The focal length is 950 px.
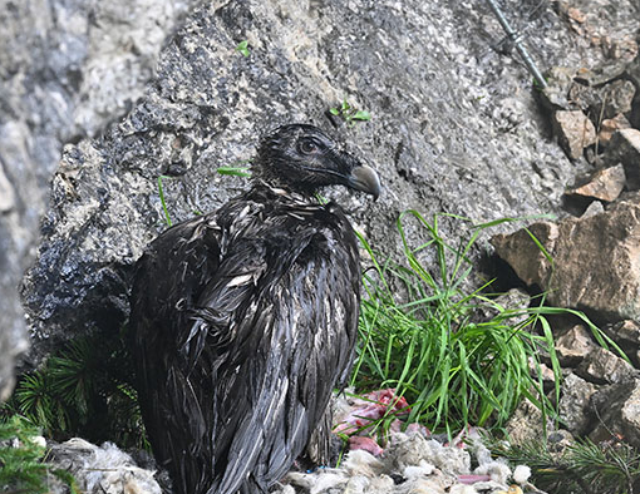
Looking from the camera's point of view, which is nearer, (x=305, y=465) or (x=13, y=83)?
(x=13, y=83)

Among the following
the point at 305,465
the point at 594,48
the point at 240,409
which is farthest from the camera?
the point at 594,48

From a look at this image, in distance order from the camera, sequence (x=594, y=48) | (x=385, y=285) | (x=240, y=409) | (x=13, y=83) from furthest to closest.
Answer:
(x=594, y=48) > (x=385, y=285) > (x=240, y=409) > (x=13, y=83)

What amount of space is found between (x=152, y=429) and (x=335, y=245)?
28.6 inches

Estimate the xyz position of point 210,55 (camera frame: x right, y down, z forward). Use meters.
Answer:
(-0.42, -0.74, 3.64)

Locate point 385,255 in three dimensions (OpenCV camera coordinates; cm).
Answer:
(28, 3, 397)

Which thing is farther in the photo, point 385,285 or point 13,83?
point 385,285

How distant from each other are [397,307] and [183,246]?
44.8 inches

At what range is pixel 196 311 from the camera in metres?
2.36

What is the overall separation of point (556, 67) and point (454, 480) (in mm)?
2915

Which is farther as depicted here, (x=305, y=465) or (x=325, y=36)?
(x=325, y=36)

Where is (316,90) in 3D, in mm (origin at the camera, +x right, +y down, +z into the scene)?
(-14, -673, 4055)

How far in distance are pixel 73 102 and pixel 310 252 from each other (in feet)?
4.49

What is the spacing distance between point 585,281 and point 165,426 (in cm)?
209

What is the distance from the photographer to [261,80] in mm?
3801

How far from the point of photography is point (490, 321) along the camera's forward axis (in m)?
3.53

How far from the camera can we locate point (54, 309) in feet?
9.53

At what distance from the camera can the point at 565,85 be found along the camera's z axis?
16.3 ft

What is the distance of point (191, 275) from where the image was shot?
8.59 ft

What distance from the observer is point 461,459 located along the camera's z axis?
114 inches

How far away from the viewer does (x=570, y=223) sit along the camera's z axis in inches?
158

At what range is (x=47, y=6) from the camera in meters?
1.27

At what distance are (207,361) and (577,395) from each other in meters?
1.59
